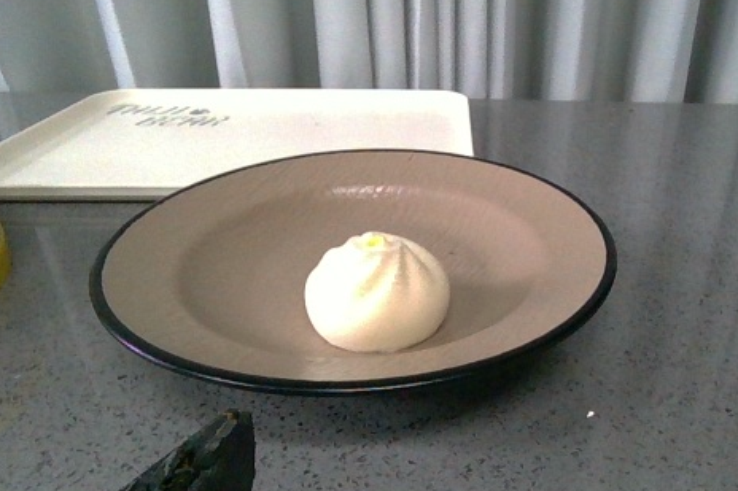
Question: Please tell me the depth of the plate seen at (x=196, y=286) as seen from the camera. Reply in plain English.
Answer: It's about 28.5 cm away.

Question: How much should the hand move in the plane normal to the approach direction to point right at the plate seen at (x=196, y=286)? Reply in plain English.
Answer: You'd move 12.1 cm left and 7.3 cm down.

